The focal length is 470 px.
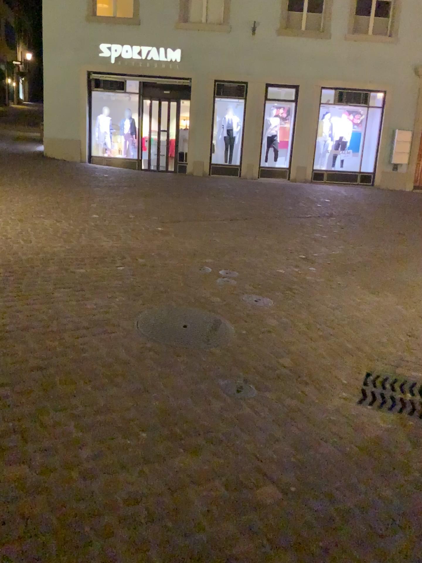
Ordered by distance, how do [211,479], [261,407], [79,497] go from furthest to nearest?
[261,407], [211,479], [79,497]

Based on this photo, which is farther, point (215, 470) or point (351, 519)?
point (215, 470)

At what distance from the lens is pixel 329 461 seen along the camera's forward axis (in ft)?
6.82

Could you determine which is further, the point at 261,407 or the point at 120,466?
the point at 261,407

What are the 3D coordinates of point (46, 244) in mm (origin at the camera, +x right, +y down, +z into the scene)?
(-1720, -327, 4883)

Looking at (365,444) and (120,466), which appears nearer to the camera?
(120,466)

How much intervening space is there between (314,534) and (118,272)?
3063 mm

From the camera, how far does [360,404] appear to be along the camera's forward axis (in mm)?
2641

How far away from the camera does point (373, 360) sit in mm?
3219

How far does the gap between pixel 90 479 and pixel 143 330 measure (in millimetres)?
1457

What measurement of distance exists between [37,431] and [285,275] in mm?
3205

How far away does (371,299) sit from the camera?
14.2 ft

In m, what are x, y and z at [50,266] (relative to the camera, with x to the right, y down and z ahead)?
(-1.46, -0.08, 4.26)

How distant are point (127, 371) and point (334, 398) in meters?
1.19

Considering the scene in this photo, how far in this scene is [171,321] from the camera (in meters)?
3.42

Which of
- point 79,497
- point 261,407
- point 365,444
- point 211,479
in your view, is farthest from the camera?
point 261,407

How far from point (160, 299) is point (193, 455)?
6.26ft

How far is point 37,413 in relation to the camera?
2174 millimetres

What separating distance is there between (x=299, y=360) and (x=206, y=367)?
25.6 inches

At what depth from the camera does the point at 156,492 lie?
179cm

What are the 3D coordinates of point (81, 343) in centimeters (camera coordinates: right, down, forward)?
(-80, 42, 291)

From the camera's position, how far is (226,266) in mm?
4883

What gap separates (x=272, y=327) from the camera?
3.54m
